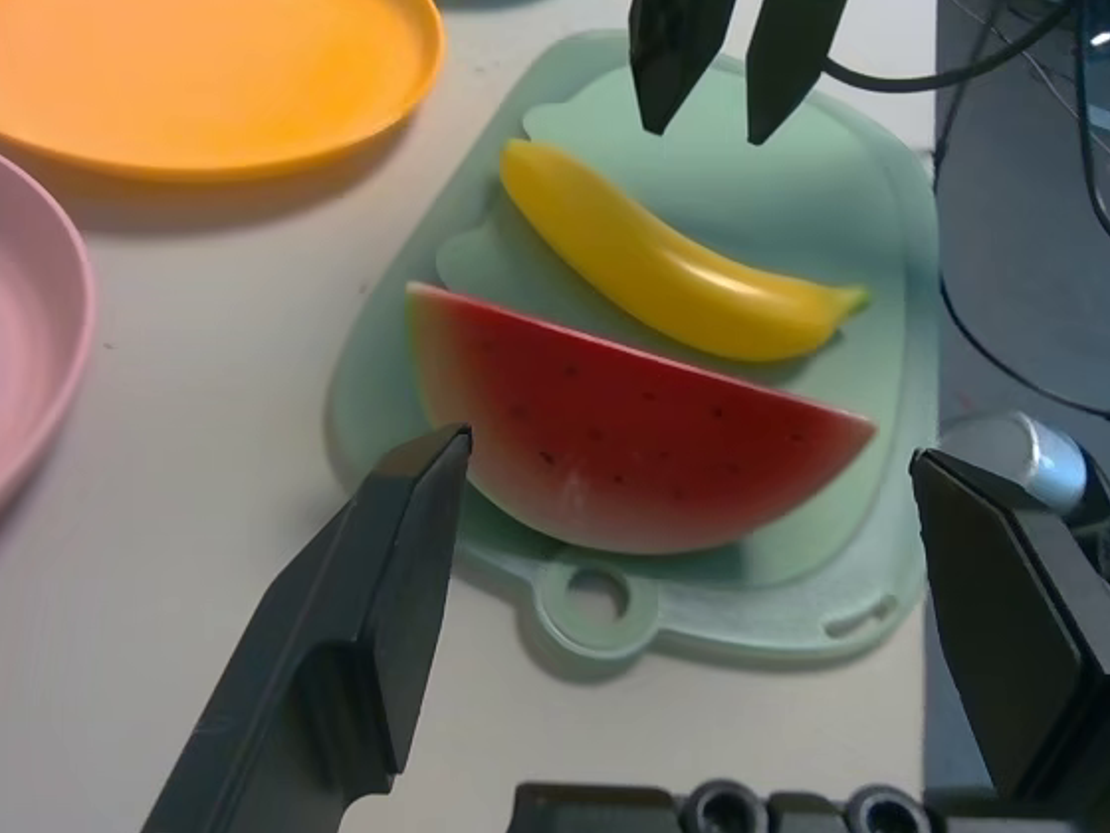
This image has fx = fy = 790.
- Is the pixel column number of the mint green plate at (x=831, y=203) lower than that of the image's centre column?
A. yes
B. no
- B
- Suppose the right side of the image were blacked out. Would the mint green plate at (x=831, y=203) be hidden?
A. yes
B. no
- A
